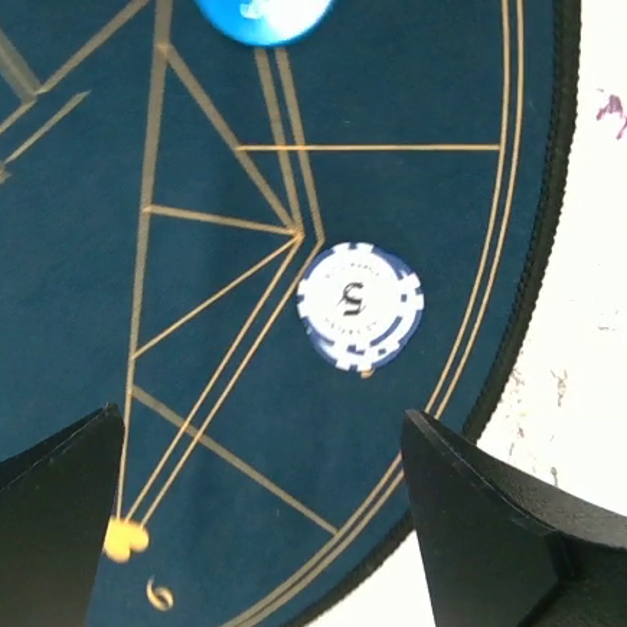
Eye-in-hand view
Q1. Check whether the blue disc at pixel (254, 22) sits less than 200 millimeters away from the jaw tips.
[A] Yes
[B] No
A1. [A] Yes

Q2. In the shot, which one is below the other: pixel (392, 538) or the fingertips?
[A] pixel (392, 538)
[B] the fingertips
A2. [A] pixel (392, 538)

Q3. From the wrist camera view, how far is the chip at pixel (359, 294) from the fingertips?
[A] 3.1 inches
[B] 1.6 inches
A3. [A] 3.1 inches

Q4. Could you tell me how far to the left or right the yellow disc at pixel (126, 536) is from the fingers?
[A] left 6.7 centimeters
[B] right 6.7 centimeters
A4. [A] left 6.7 centimeters

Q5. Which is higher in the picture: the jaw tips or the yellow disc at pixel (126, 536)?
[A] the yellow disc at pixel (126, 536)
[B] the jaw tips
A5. [B] the jaw tips

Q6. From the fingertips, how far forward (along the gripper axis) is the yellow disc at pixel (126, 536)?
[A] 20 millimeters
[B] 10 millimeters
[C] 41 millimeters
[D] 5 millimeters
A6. [A] 20 millimeters

